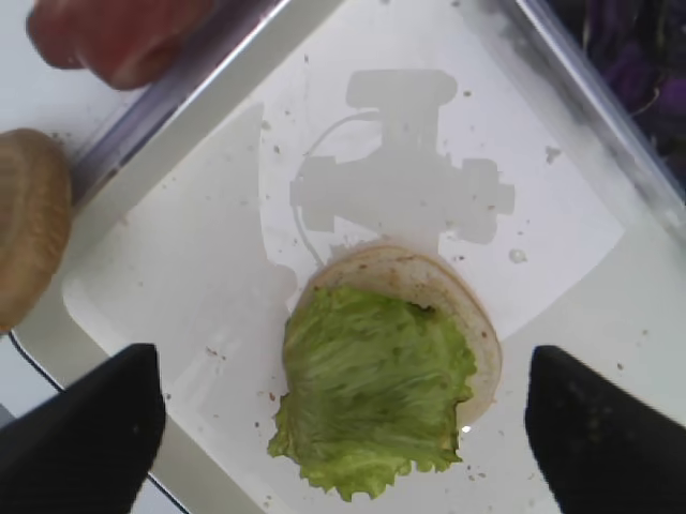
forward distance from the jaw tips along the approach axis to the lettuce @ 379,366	6 cm
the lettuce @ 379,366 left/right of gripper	right
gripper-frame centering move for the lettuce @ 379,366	right 1 cm, then down 4 cm
